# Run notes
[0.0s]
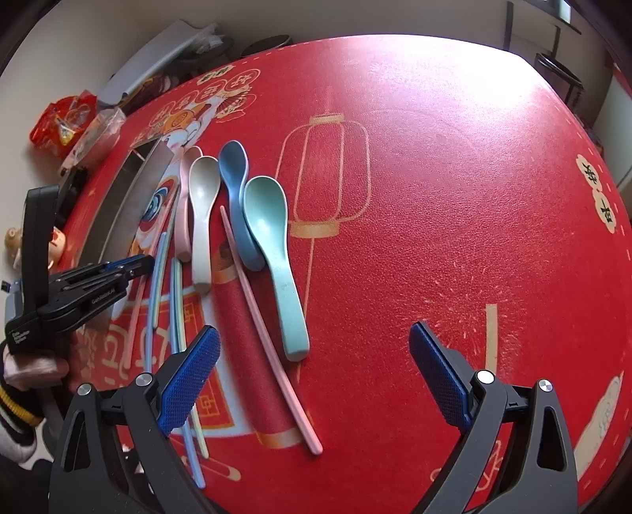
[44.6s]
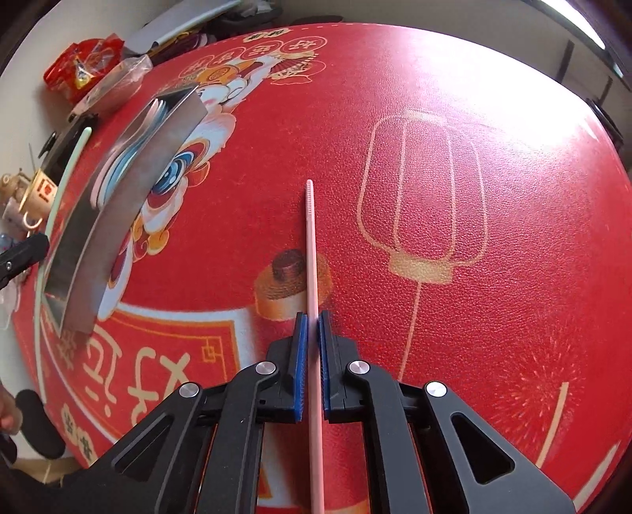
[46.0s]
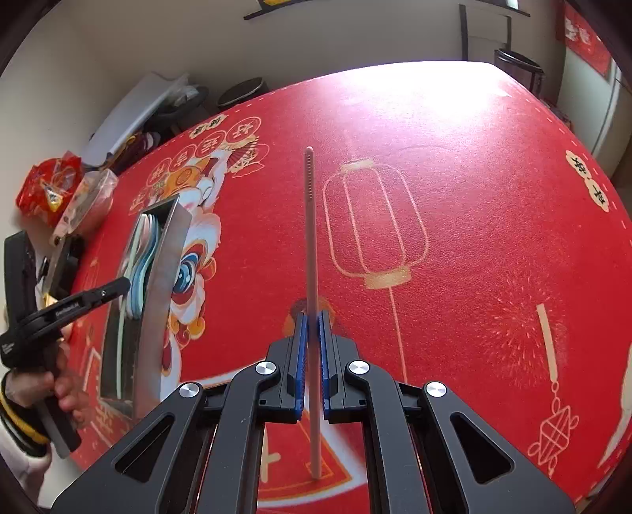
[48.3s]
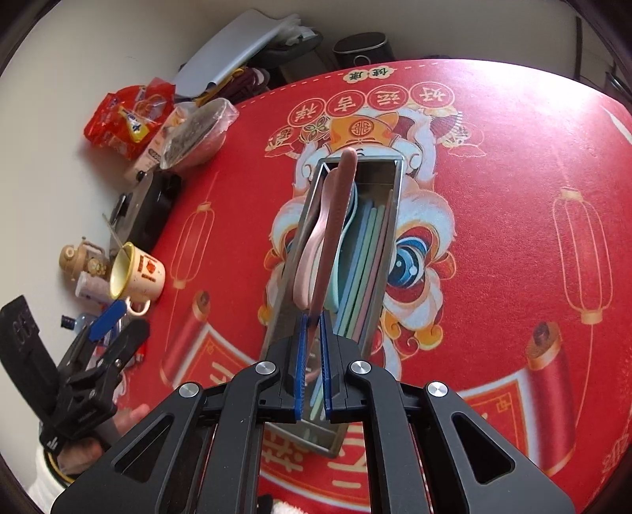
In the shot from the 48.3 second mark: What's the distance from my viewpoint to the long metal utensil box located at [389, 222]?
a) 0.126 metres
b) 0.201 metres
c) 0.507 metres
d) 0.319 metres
b
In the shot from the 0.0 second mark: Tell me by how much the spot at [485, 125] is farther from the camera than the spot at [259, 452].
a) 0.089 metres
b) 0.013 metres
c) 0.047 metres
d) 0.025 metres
c
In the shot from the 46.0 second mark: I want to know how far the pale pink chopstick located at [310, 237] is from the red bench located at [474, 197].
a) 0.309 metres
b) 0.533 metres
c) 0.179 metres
c
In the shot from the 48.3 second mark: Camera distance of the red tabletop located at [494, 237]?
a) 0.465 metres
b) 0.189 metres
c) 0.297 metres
b
